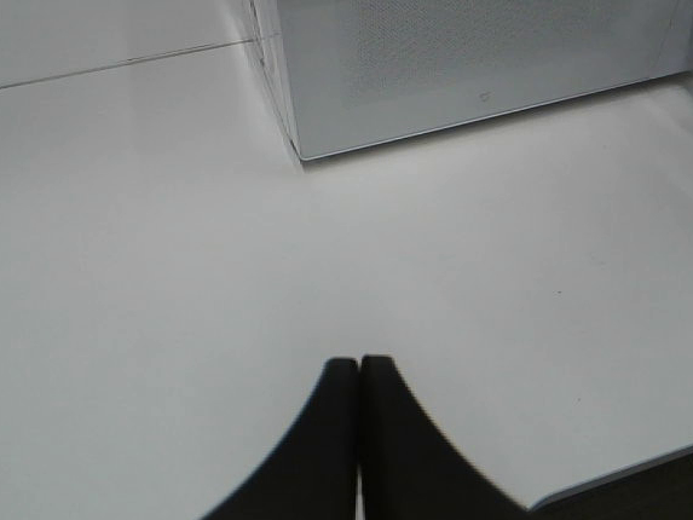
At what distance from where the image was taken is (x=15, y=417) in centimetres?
40.3

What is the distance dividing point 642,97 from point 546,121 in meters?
0.10

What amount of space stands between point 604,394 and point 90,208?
1.442 ft

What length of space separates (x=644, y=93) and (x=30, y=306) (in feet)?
1.91

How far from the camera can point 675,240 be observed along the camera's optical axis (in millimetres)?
462

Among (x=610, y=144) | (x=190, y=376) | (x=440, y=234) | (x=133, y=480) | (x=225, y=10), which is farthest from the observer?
(x=225, y=10)

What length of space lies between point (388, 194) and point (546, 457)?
25.0 centimetres

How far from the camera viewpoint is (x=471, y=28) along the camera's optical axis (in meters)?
0.47

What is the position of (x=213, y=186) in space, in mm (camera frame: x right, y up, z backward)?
(-120, 66, -541)

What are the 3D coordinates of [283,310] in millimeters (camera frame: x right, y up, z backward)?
(-47, -37, -445)

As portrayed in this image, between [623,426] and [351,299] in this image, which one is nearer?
[623,426]

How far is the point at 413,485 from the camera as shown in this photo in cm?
7.4

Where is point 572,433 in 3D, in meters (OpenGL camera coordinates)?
(0.138, -0.106, -0.369)

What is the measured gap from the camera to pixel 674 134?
544mm

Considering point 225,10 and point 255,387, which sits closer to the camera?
point 255,387

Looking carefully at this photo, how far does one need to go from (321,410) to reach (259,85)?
59.7 centimetres

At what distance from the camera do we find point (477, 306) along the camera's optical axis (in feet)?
1.42

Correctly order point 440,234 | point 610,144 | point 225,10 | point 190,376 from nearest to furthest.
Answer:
point 190,376, point 440,234, point 610,144, point 225,10

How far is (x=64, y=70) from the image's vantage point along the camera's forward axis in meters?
0.69

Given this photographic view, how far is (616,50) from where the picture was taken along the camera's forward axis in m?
0.54

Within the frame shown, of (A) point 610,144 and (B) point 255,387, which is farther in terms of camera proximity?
(A) point 610,144

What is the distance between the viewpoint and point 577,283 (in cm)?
44.1

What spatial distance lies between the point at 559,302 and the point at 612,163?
0.17 meters
